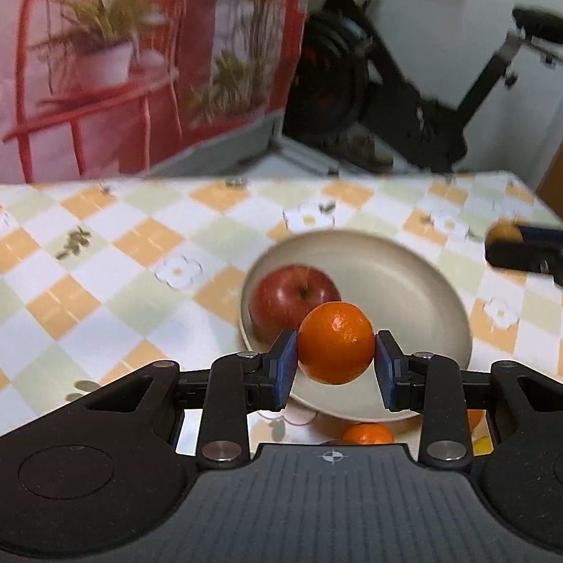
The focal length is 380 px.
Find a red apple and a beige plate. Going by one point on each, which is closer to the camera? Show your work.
Red apple: pixel (291, 291), depth ~ 26.5 cm
Beige plate: pixel (399, 291), depth ~ 36.3 cm
Depths: 26.5 < 36.3
Closer: red apple
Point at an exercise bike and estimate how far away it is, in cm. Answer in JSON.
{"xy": [334, 93], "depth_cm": 130.3}
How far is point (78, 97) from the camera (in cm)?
60.7
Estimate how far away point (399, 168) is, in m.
1.503
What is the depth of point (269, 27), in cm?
100.4
